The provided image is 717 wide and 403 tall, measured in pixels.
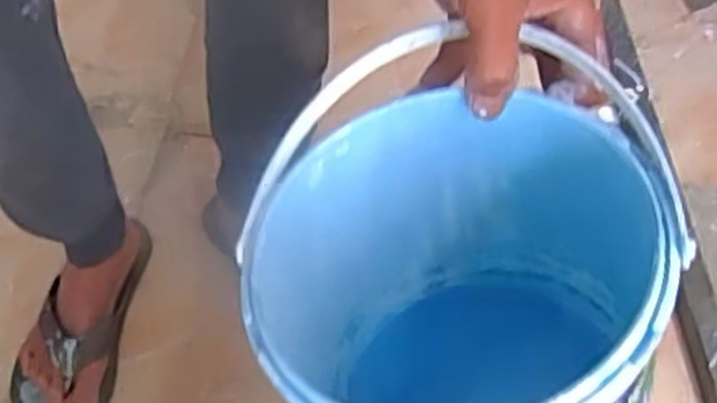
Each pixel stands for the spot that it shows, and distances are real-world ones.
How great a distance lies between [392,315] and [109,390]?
1.571 ft

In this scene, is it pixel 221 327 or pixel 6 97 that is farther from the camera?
pixel 221 327

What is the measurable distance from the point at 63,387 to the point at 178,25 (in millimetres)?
549

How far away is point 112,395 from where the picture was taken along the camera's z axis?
0.91 m

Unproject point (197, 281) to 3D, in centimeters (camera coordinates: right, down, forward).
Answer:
(-18.3, 9.1, 97.4)

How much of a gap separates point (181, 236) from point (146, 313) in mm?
104

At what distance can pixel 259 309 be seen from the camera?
0.37 metres

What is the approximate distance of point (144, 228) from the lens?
101.8 cm

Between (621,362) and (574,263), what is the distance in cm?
19.9

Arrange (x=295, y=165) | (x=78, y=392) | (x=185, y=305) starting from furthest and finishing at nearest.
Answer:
(x=185, y=305) > (x=78, y=392) > (x=295, y=165)

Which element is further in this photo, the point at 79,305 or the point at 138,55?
the point at 138,55

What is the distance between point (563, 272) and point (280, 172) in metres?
0.20

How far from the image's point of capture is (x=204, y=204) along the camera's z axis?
104.0cm

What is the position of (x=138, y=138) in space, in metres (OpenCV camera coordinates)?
(-0.282, -0.080, 1.102)

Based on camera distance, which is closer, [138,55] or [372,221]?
[372,221]

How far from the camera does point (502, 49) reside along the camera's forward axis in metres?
0.39

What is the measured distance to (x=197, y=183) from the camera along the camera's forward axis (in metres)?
1.06

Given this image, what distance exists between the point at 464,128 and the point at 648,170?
0.338 feet

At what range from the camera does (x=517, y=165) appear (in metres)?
0.46

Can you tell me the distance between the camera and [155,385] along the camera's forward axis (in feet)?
2.98

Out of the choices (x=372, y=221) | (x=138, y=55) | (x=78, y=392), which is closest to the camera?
(x=372, y=221)

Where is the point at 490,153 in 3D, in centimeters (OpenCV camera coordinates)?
(6.8, -2.5, 45.2)

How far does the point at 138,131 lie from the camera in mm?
1108
